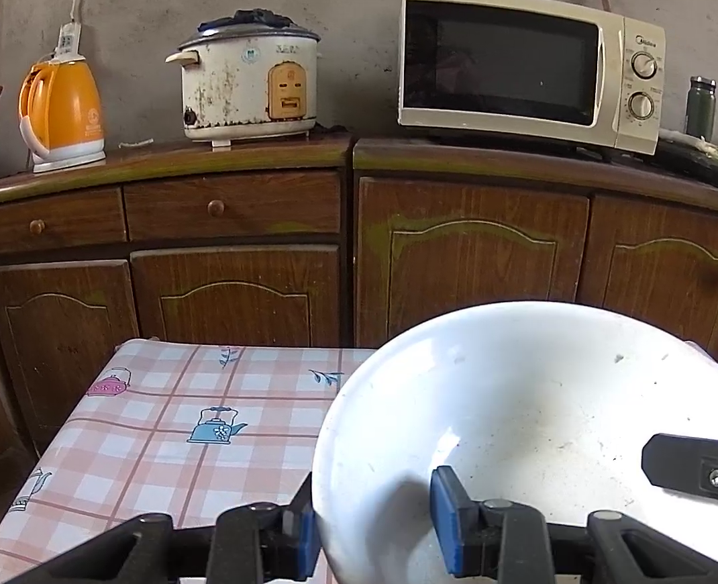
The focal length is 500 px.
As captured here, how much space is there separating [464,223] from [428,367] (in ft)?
2.04

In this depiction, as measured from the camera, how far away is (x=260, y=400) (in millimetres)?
554

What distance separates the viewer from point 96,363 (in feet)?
2.84

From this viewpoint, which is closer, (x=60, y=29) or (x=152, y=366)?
(x=152, y=366)

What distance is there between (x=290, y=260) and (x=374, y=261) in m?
0.13

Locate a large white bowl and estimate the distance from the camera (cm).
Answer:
[553, 421], 17.3 cm

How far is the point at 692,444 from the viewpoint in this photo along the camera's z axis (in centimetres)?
12.5

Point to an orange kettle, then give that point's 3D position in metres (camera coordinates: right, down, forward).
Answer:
[63, 105], at (-0.580, -0.391, 0.822)

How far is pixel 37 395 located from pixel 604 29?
4.240ft

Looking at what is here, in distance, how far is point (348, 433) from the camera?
13.8 centimetres

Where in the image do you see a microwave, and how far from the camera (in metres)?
[527,65], 0.733 metres

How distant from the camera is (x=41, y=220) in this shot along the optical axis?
0.77 metres

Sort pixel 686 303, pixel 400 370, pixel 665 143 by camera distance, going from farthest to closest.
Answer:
pixel 665 143
pixel 686 303
pixel 400 370

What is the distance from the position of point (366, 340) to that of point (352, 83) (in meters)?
0.66

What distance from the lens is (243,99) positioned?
83.7 cm

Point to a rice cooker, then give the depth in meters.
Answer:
(247, 78), 0.822 meters

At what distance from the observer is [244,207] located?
77.1 centimetres

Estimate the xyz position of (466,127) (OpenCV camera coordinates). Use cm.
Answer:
(17.0, -27.2, 77.7)

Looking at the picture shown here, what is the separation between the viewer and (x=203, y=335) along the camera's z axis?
2.784 feet

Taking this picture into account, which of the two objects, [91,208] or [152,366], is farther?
[91,208]

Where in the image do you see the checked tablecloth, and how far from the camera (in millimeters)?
[184, 421], 513 millimeters

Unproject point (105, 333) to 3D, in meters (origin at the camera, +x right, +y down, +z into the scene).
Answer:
(-0.469, 0.062, 0.842)
